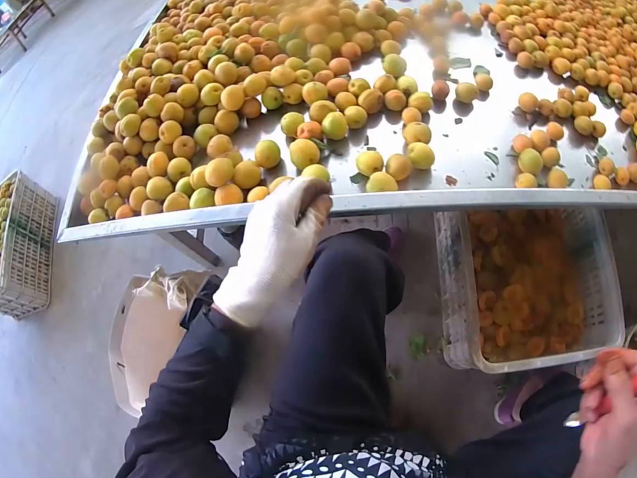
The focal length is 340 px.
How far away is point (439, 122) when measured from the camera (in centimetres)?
54.7

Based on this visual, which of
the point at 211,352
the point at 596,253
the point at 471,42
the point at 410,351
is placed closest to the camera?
the point at 211,352

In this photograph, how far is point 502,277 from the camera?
651mm

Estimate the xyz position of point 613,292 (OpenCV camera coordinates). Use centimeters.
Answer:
(59.7, 10.2, 48.6)

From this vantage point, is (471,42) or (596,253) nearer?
(596,253)

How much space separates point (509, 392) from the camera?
66.7 centimetres

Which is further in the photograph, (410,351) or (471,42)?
(410,351)

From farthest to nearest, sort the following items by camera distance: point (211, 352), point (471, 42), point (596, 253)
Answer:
point (471, 42) > point (596, 253) > point (211, 352)

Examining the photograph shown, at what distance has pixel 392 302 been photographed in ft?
1.577

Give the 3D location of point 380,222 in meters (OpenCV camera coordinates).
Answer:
(0.168, -0.045, 0.909)

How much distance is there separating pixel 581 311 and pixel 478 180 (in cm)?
44.1

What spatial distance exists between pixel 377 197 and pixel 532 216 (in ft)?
1.651

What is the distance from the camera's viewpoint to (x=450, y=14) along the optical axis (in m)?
0.651

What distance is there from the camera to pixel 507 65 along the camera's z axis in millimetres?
598

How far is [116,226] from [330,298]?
38.9cm

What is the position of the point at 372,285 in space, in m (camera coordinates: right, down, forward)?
(0.067, 0.059, 0.419)

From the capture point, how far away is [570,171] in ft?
1.537

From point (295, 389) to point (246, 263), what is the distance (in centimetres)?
20.6

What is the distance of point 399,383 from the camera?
74.6cm

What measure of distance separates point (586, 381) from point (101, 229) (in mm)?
707

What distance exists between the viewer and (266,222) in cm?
31.2

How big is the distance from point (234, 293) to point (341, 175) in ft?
0.953
